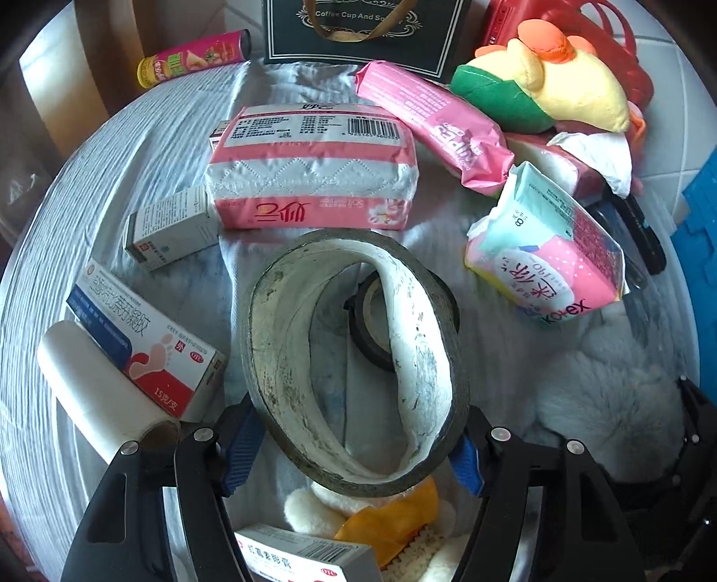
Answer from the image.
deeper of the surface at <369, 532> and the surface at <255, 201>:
surface at <255, 201>
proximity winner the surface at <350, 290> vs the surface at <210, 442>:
surface at <210, 442>
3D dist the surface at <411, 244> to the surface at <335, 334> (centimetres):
7
